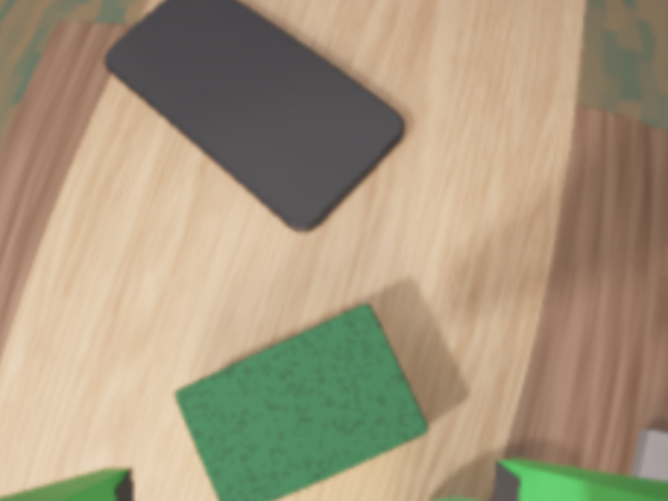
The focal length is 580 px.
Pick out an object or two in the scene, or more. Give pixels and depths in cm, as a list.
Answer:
- sponge (300, 411): 22.1 cm
- phone (256, 101): 27.8 cm
- block (654, 455): 22.2 cm

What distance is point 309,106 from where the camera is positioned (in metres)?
0.28

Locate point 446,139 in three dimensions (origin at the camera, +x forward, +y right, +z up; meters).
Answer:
(0.276, 0.055, 0.054)

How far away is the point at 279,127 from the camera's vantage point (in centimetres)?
27.3

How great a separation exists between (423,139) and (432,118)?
0.49 inches

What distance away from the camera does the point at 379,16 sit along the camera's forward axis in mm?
298

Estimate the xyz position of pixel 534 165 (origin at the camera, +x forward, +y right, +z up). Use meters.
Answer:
(0.270, 0.097, 0.042)

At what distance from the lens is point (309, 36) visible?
0.972ft

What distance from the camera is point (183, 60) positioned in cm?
28.7

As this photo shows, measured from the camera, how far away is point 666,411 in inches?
9.27

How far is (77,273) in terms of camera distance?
0.27m

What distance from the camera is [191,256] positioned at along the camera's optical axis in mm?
267
